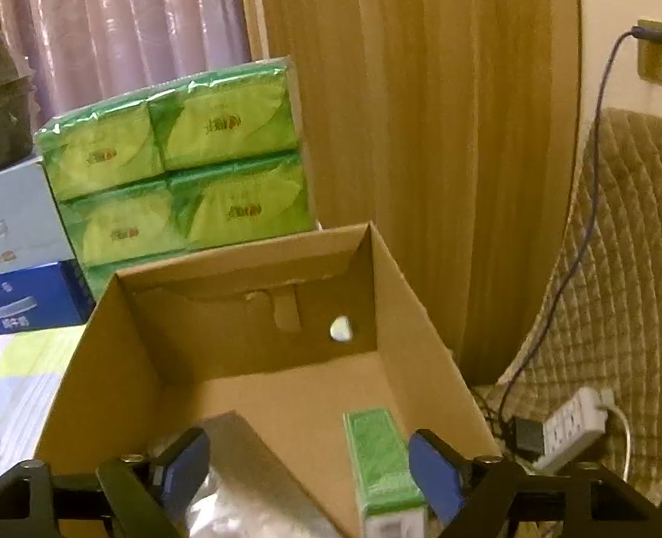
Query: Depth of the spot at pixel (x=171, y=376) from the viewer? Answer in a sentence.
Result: The camera's distance to the spot at pixel (x=171, y=376) comes out to 15.3 inches.
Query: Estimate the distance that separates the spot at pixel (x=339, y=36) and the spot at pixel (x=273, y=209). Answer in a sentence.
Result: Going straight from the spot at pixel (x=339, y=36) to the spot at pixel (x=273, y=209) covers 12.0 inches.
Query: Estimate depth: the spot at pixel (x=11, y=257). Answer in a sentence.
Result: The spot at pixel (x=11, y=257) lies at roughly 17.7 inches from the camera.
